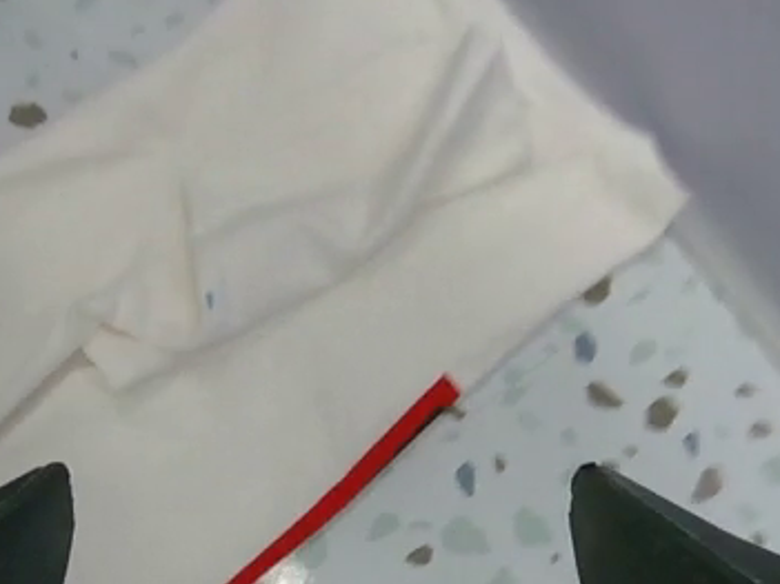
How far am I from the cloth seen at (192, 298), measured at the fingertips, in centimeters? 28.4 centimeters.
